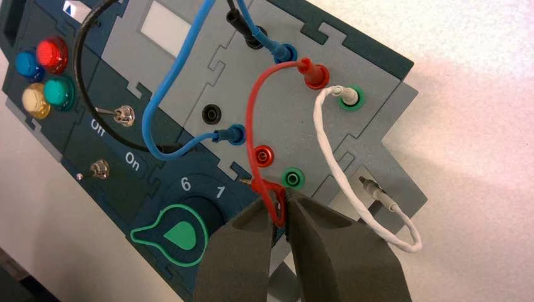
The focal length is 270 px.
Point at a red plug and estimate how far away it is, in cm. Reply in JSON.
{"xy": [312, 72], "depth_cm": 13.1}
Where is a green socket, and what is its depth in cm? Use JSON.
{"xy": [291, 178], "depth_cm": 16.3}
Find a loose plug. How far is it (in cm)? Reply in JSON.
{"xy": [378, 191], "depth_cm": 14.5}
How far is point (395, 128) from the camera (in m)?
0.217
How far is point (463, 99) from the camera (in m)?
0.198
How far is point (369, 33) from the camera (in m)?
0.219
